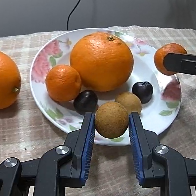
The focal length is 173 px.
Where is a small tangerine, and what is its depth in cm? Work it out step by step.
Pixel: (63, 83)
Endpoints: (58, 64), (68, 101)
Size in pixels = √((68 − 58)² + (101 − 64)²) = 38 px
True size ≈ 3.6 cm
Distance = focal length × true size / size in pixels = 173 × 3.6 / 38 = 16.4 cm
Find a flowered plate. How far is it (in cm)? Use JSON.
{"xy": [167, 111], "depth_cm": 17.8}
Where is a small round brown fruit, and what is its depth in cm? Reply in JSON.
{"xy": [111, 120], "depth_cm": 10.9}
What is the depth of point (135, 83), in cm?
22.9
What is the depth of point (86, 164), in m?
0.076
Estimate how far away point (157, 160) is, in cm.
7.4
